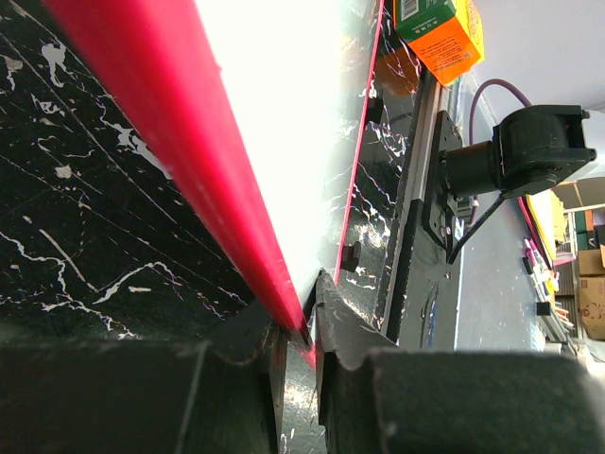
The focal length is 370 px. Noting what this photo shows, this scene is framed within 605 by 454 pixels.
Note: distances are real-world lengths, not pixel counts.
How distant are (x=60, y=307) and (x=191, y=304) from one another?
0.208ft

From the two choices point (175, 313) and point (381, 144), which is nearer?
point (175, 313)

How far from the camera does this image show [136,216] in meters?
0.19

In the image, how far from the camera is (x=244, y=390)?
0.189 feet

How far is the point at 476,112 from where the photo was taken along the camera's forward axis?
2.081 ft

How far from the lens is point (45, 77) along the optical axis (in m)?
0.17

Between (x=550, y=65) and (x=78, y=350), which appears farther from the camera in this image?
(x=550, y=65)

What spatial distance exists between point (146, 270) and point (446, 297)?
361 millimetres

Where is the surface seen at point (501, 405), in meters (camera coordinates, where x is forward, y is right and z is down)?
(0.031, 0.017, 0.015)

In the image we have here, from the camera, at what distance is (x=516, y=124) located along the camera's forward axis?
387 millimetres

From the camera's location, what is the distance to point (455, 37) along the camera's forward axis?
43.0cm

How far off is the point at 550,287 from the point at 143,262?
36.59 inches

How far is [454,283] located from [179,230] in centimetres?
37.0

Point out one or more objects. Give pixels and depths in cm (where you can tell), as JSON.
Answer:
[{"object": "whiteboard", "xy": [285, 105]}, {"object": "black arm joint", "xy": [529, 152], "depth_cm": 37.0}]

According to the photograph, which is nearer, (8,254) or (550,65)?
(8,254)

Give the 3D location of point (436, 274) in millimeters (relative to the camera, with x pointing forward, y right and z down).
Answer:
(425, 153, 51)

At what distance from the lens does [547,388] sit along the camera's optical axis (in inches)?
1.27

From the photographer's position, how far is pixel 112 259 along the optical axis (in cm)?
17.6
